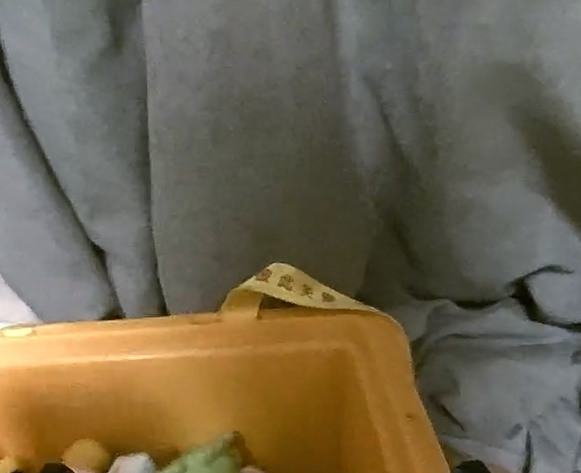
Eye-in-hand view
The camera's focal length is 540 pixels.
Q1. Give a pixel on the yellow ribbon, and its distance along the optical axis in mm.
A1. x=297, y=287, 286 mm

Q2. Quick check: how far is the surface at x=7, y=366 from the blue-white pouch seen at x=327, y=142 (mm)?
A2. not visible

